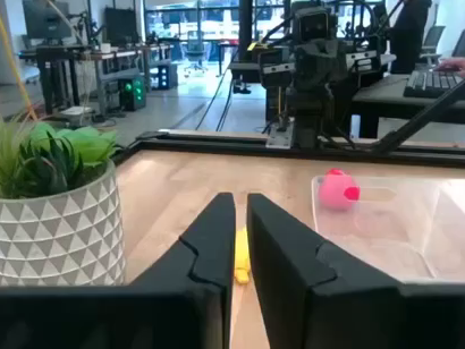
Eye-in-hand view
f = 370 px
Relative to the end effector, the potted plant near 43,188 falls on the left.
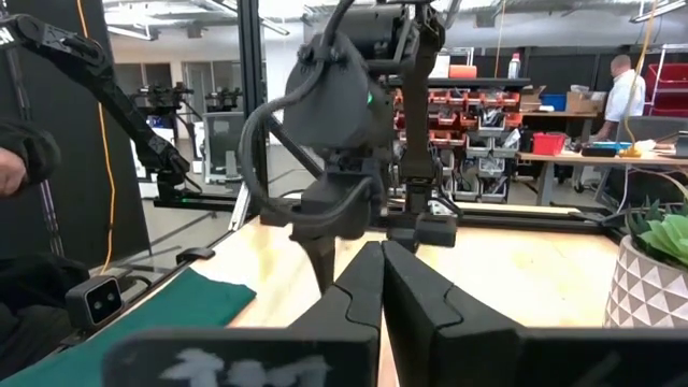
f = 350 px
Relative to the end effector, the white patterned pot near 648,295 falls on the right.
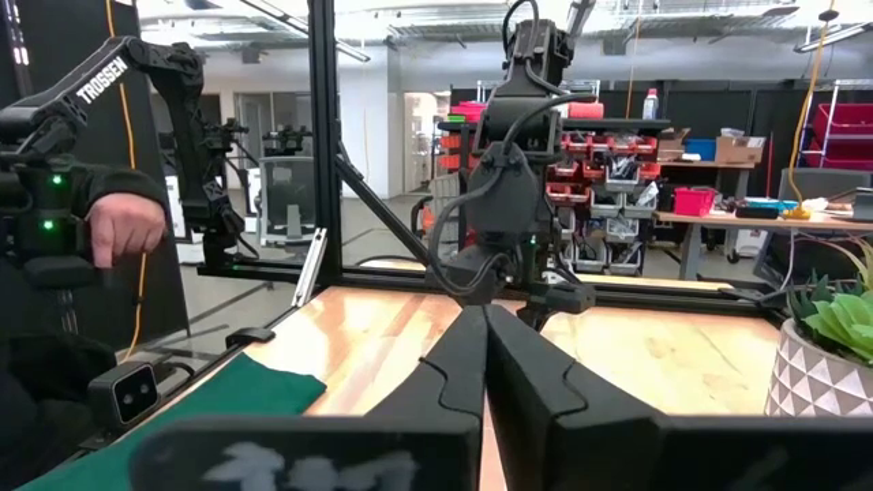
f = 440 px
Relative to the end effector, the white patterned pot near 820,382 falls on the right.
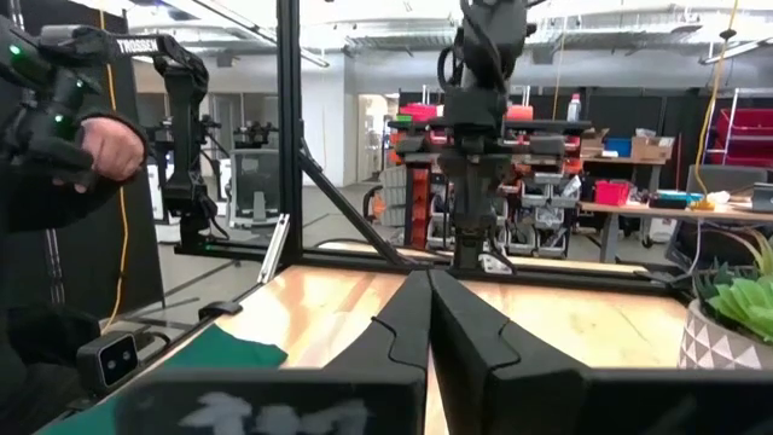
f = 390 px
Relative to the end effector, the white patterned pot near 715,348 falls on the right.
